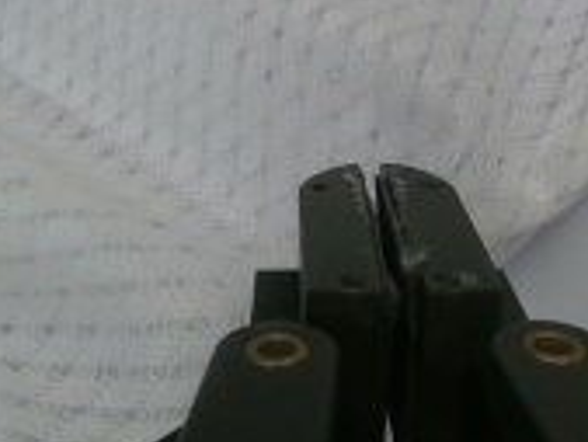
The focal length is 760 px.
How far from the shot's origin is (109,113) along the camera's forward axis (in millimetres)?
152

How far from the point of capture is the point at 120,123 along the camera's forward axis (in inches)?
5.92

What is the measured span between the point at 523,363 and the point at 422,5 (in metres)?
0.09

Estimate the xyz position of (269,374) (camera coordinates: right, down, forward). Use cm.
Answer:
(-0.2, 1.4, 6.9)

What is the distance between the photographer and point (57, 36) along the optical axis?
0.16 meters

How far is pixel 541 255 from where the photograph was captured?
12.5 centimetres

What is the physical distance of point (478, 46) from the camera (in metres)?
0.14

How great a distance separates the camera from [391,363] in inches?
3.23

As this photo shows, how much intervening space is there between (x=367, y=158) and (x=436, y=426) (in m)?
0.06

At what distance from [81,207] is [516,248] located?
7.8 cm

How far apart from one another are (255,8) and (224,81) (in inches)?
0.65

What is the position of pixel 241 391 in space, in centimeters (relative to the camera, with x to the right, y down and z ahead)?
(-0.4, 1.5, 6.7)

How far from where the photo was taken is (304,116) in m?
0.14

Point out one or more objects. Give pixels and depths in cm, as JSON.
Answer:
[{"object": "fabric", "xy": [287, 15], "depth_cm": 14.7}]

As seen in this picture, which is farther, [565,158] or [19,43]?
[19,43]

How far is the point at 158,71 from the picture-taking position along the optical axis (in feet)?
0.49

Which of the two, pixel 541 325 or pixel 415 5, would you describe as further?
pixel 415 5
